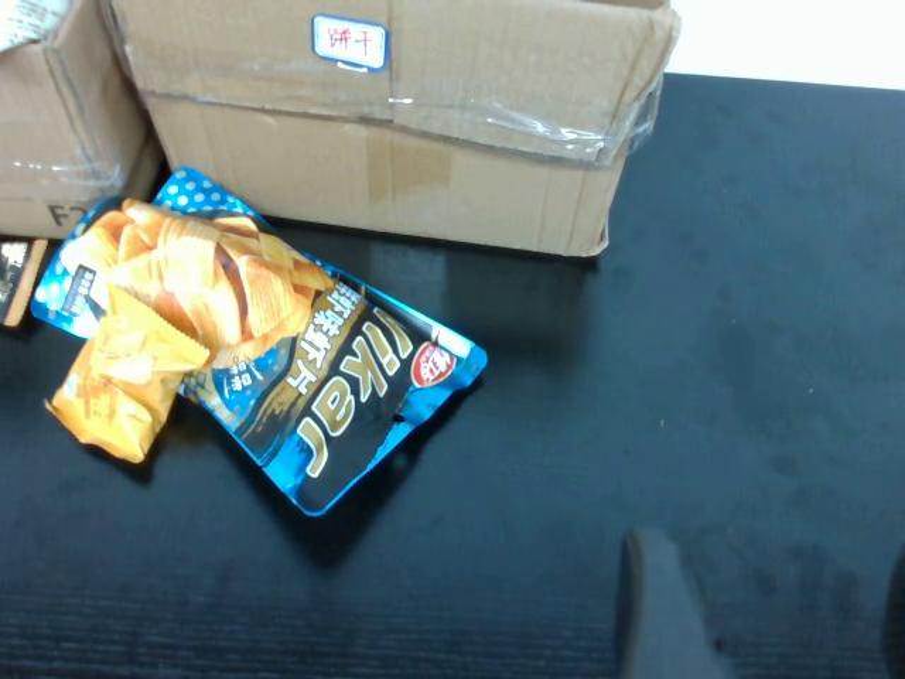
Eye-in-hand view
Input: Camera distance of the orange packet at (115, 399) in centimeters? Return JSON.
Output: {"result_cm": 46.6}
Input: What does the orange packet at (115, 399) measure across in centimeters? Return JSON.
Output: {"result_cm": 5.5}
Input: Give me the longest visible dimension of the orange packet at (115, 399). (in centimeters) Return JSON.
Output: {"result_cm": 8.1}
